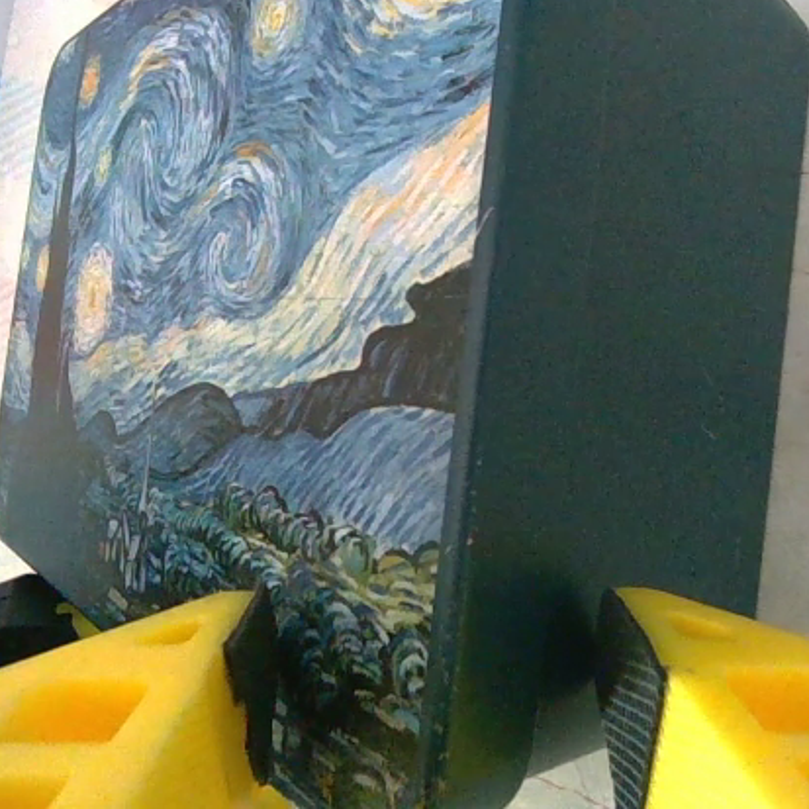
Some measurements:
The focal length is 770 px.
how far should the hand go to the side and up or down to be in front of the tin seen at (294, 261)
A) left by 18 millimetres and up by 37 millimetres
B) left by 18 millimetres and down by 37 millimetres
A
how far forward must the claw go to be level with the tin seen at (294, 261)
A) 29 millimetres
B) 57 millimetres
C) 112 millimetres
A
